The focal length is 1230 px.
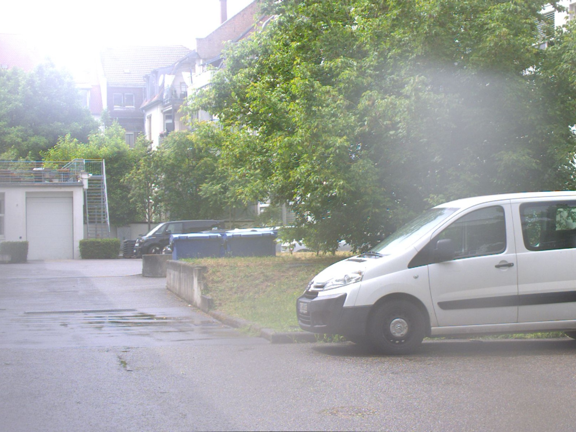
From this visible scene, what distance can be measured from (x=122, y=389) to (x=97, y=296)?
50.8 ft

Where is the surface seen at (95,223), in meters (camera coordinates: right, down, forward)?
(-11.88, 0.48, 76.17)

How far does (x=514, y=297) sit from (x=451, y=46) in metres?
8.47

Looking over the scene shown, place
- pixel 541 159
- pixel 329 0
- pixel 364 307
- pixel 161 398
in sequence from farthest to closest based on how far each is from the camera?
pixel 329 0 → pixel 541 159 → pixel 364 307 → pixel 161 398

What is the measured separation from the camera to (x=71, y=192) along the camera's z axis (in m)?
65.4

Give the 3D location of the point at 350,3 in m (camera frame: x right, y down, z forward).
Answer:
(1.41, -4.76, 27.81)

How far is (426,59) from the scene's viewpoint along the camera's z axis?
22.3 meters

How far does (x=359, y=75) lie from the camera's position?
75.4 feet

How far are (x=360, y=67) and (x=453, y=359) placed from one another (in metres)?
9.87

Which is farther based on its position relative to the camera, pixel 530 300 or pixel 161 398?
pixel 530 300

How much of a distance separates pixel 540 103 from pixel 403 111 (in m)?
3.96

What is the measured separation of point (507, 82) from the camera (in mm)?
21687

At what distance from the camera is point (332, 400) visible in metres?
10.3

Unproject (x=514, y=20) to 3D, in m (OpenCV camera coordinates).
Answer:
(3.97, -3.41, 21.64)

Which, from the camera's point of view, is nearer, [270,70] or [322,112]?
[322,112]

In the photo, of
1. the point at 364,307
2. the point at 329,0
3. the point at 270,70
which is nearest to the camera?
the point at 364,307

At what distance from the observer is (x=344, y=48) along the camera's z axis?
2417 cm

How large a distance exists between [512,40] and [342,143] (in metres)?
3.43

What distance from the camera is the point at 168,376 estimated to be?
1195 centimetres

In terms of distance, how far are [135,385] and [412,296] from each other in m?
4.57

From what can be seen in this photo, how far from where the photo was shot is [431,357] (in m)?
13.8

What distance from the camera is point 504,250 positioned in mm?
14549

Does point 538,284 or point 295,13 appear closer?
point 538,284
